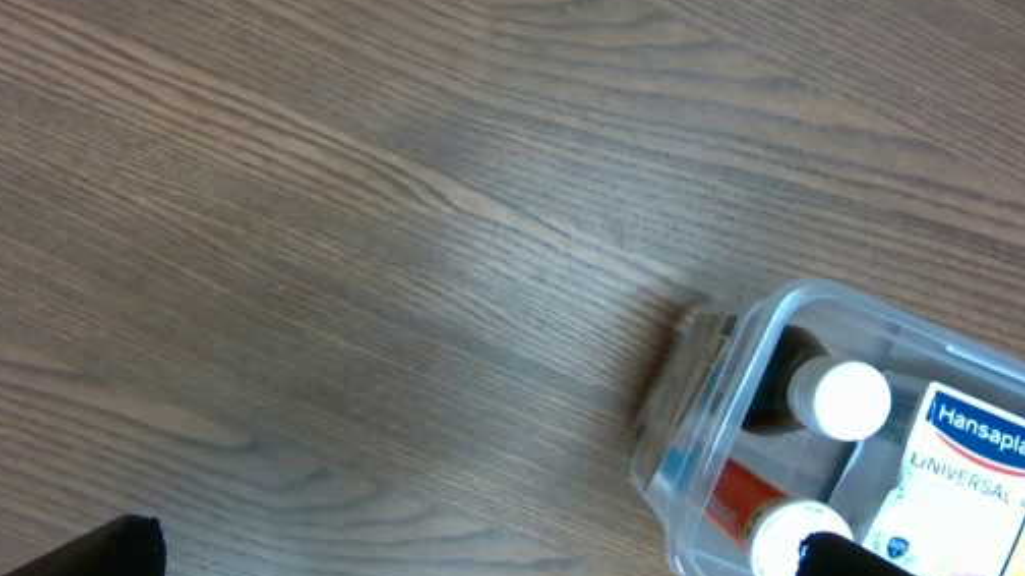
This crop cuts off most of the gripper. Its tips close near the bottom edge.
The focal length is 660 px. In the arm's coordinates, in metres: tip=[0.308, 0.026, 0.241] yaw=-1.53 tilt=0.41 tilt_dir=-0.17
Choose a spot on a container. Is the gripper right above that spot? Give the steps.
Container: at (836, 473)
Spot straight below the gripper: (431, 360)
Gap right in the picture ~ 0.226 m
Gap up in the picture ~ -0.064 m
Picture right, in the arm's axes = (cos(yaw), sin(yaw)) = (cos(-1.53), sin(-1.53)) = (0.041, -0.999)
Picture up, in the arm's axes = (-sin(yaw), cos(yaw)) = (0.999, 0.041)
Move = gap right * picture right + gap up * picture up = 0.226 * (0.041, -0.999) + (-0.064) * (0.999, 0.041) = (-0.055, -0.228) m
Target = tip + move = (0.308, 0.026) + (-0.055, -0.228) = (0.253, -0.202) m
Length of the move = sqrt((-0.055)**2 + (-0.228)**2) = 0.235 m
Lined up (within 0.02 m)? 0.235 >= 0.02, so no
